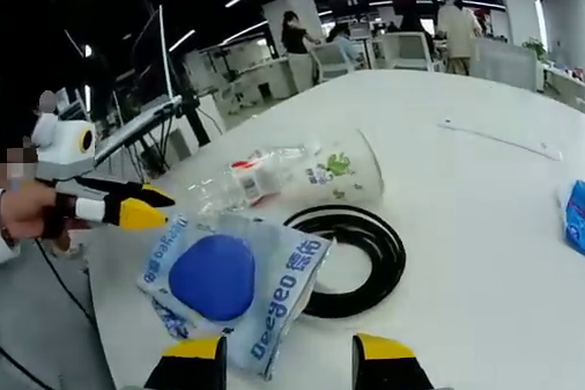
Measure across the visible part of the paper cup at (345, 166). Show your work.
True size ≈ 7.6 cm
Endpoints: (299, 168), (379, 166)
Size in the image = √((379 − 299)² + (168 − 166)²) = 80 px
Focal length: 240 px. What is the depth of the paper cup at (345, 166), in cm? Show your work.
Distance from the camera = focal length × true size ÷ size in the image = 240 × 7.6 ÷ 80 = 22.8 cm
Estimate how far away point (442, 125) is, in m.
0.333
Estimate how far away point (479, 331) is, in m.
0.116
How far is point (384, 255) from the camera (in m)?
0.183
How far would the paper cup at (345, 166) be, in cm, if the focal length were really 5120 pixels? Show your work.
Distance from the camera = focal length × true size ÷ size in the image = 5120 × 7.6 ÷ 80 = 486.4 cm
